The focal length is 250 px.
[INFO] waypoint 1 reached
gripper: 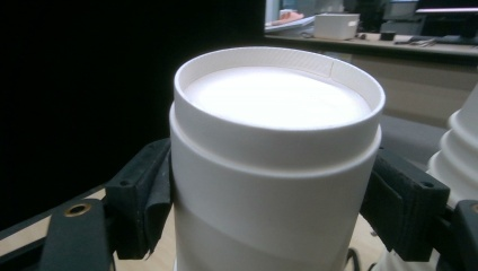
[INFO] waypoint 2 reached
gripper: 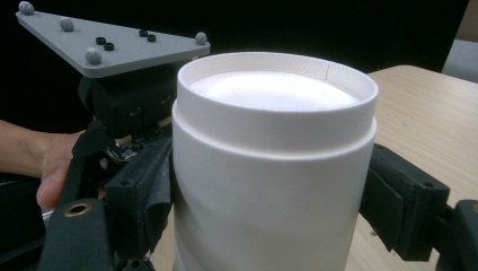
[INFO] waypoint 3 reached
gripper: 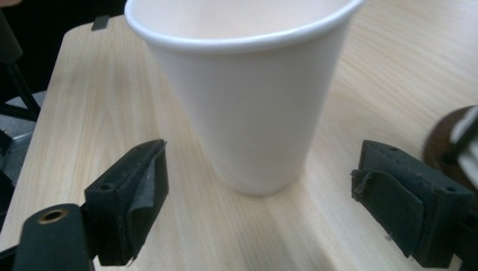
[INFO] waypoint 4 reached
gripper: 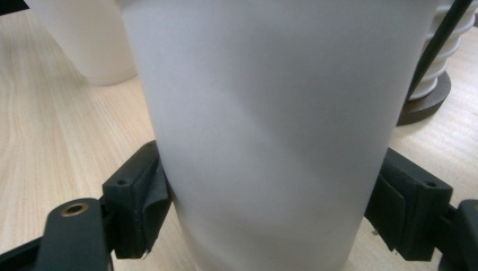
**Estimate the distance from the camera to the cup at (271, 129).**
Estimated at 45 millimeters.

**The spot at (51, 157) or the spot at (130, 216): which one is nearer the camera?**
The closer one is the spot at (130, 216).

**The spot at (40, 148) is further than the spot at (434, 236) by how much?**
Estimated 111 millimeters.

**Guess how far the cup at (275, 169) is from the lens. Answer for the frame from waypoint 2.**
About 56 millimeters from the camera.

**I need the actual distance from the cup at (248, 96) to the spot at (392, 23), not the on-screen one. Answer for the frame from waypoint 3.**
My estimate is 272 millimeters.

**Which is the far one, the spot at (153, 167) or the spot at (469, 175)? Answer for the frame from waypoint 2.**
The farther one is the spot at (469, 175).

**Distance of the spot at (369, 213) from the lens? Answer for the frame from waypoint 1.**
I'd say 85 millimeters.

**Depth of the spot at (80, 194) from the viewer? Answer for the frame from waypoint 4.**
Roughly 145 millimeters.

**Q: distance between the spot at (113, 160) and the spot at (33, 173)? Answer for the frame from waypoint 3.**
About 62 millimeters.

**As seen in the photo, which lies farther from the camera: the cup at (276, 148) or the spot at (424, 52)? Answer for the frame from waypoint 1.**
It would be the spot at (424, 52).

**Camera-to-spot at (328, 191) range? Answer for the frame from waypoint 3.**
Estimated at 147 millimeters.

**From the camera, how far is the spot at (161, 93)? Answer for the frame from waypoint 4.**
The camera is 51 millimeters from the spot at (161, 93).

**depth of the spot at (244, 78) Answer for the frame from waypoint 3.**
I'd say 75 millimeters.

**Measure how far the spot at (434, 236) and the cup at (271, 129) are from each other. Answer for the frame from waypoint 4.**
Around 59 millimeters, point to point.

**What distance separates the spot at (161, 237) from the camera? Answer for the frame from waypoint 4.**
Roughly 124 millimeters from the viewpoint.

